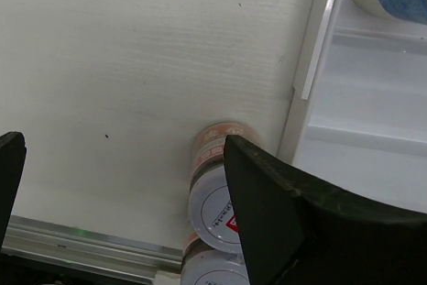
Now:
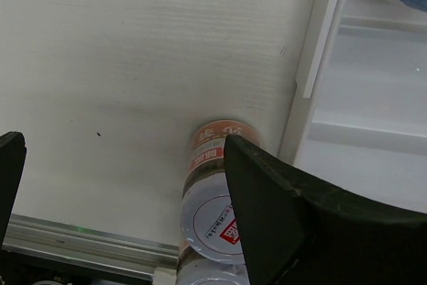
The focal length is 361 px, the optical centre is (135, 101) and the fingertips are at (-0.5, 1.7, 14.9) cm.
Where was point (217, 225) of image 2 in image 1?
[224, 214]
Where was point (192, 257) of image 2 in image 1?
[198, 250]
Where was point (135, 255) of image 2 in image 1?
[135, 259]
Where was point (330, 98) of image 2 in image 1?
[326, 104]
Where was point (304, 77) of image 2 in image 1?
[302, 81]
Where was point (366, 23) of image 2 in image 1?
[357, 33]
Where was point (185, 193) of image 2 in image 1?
[193, 185]
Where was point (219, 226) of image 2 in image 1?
[225, 215]
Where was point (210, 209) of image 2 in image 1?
[217, 198]
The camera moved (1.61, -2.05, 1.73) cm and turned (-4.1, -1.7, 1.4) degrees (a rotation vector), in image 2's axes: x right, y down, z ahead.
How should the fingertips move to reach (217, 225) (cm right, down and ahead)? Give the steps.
Match in image 1: (224, 214)
Lens distortion: small
With the camera's turn undone = (224, 214) rotated by (4.1, 1.7, -1.4) degrees = (236, 185)
Disparity in y = 185 - 225 = -40 px
Pixels from centre = 185 - 101 = 84 px
Depth = (focal length * move down - pixels from centre * move ahead) / disparity = (361 * (-2.05) - 84 * 1.73) / (-40) = (-740.05 - 145.32) / (-40) = -885.37 / (-40) = 22.1 cm
Right of the camera = (x - centre x) * depth / focal length = (217 - 135) * 22.1 / 361 = 5.0 cm
Down from the camera = (y - centre y) * depth / focal length = (225 - 101) * 22.1 / 361 = 7.6 cm
Offset = (right, down, depth) - fingertips = (5.0, 7.6, 22.1) - (-0.5, 1.7, 14.9) = (5.5, 5.9, 7.2) cm
Between the fingers? no
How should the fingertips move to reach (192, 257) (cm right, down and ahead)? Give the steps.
Match in image 1: (198, 250)
Lens distortion: small
With the camera's turn undone = (198, 250) rotated by (4.1, 1.7, -1.4) degrees = (211, 220)
Disparity in y = 220 - 257 = -37 px
Pixels from centre = 220 - 101 = 119 px
Depth = (focal length * move down - pixels from centre * move ahead) / disparity = (361 * (-2.05) - 119 * 1.73) / (-37) = (-740.05 - 205.87) / (-37) = -945.92 / (-37) = 25.6 cm
Right of the camera = (x - centre x) * depth / focal length = (192 - 135) * 25.6 / 361 = 4.0 cm
Down from the camera = (y - centre y) * depth / focal length = (257 - 101) * 25.6 / 361 = 11.1 cm
Offset = (right, down, depth) - fingertips = (4.0, 11.1, 25.6) - (-0.5, 1.7, 14.9) = (4.5, 9.4, 10.7) cm
Between the fingers? no
